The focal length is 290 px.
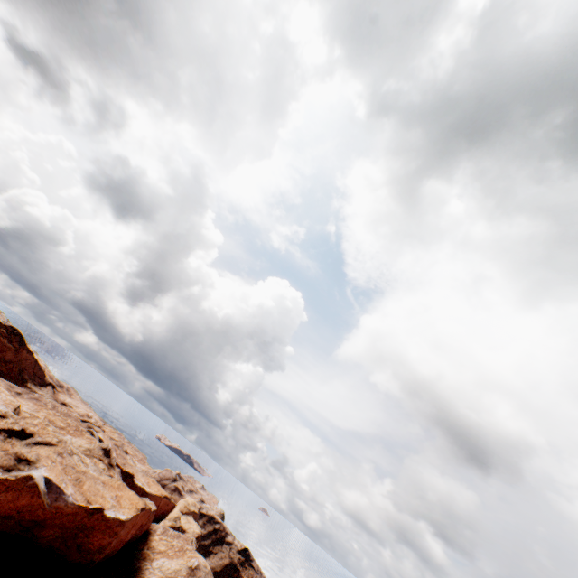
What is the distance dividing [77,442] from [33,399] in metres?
11.9

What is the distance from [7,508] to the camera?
1147 inches

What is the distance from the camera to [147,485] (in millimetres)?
69000

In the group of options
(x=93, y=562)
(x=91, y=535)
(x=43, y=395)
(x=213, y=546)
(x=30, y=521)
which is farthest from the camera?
(x=213, y=546)

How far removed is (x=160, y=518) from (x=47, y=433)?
1708 inches

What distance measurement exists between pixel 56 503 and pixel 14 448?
10398 millimetres

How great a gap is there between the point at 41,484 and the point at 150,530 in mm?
35889

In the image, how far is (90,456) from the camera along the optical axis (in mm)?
53719

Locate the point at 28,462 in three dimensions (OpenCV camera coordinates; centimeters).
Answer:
(-2947, 1966, 3269)

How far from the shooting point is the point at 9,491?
1131 inches

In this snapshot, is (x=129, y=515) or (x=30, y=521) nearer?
(x=30, y=521)

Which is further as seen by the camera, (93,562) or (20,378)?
(20,378)

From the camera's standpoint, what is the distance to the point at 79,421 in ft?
203

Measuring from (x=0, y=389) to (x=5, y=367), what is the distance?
69.5ft

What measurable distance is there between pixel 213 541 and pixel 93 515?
5577 centimetres

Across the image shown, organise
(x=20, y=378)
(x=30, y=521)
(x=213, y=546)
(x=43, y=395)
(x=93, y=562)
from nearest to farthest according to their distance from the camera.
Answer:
1. (x=30, y=521)
2. (x=93, y=562)
3. (x=20, y=378)
4. (x=43, y=395)
5. (x=213, y=546)

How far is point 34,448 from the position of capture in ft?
127

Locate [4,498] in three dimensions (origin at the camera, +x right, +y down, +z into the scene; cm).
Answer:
(-2804, 2064, 2853)

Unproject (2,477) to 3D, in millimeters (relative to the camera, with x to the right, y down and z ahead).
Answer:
(-28804, 18916, 29031)

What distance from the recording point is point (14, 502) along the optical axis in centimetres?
2930

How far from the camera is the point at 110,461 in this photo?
5647 centimetres

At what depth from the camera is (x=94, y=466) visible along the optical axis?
4766 centimetres

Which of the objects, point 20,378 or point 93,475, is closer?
point 93,475
